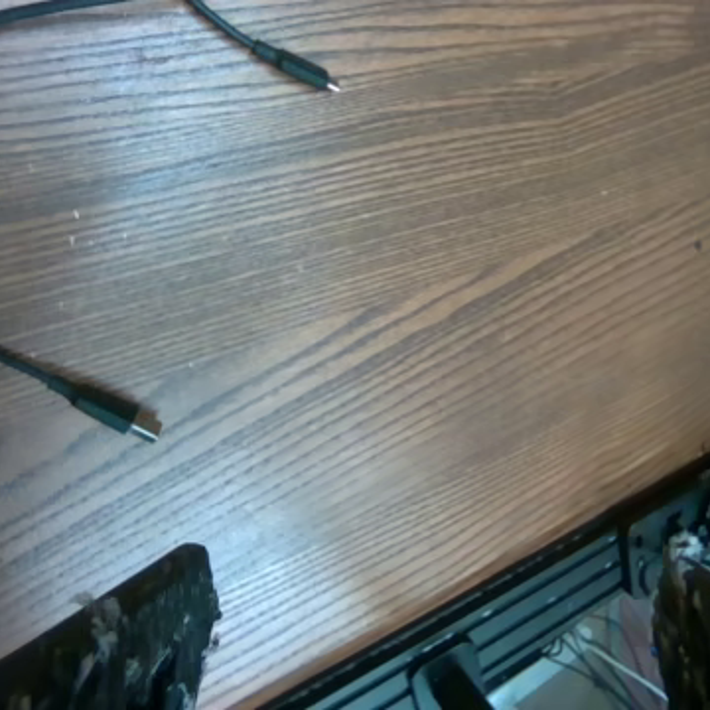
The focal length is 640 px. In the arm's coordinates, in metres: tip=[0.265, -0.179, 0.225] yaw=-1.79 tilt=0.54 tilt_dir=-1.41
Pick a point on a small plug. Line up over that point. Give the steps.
Small plug: at (298, 68)
Spot straight below the gripper: (190, 311)
Offset right in the image ≈ 0.055 m
Offset up in the image ≈ 0.108 m
Image right, in the arm's axes = (cos(yaw), sin(yaw)) = (cos(-1.79), sin(-1.79)) = (-0.217, -0.976)
Image up, in the arm's axes = (-sin(yaw), cos(yaw)) = (0.976, -0.217)
Move = offset right * image right + offset up * image up = 0.055 * (-0.217, -0.976) + 0.108 * (0.976, -0.217) = (0.093, -0.077) m
New position = tip + move = (0.265, -0.179) + (0.093, -0.077) = (0.358, -0.256) m
Length of the move = sqrt(0.093^2 + (-0.077)^2) = 0.121 m
Already lined up (within 0.02 m)? 0.121 >= 0.02, so no
